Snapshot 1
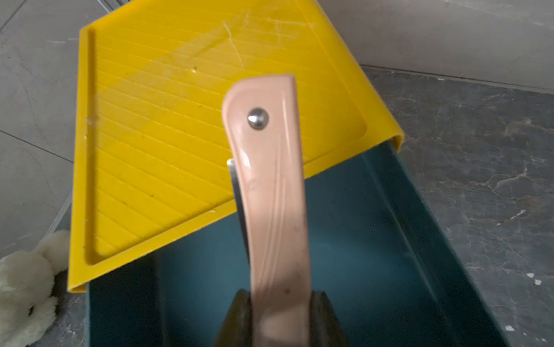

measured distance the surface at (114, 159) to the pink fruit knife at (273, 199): 5 inches.
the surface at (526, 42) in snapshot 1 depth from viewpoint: 11 inches.
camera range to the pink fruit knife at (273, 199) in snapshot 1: 3 inches.
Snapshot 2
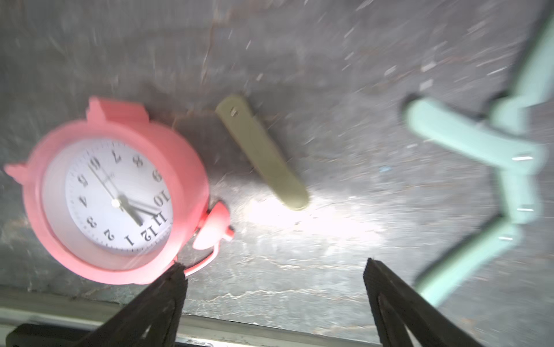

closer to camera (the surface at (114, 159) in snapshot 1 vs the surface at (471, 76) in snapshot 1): The surface at (114, 159) in snapshot 1.
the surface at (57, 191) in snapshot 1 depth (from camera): 21 inches.
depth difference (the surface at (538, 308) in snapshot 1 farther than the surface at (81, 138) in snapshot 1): 3 inches.
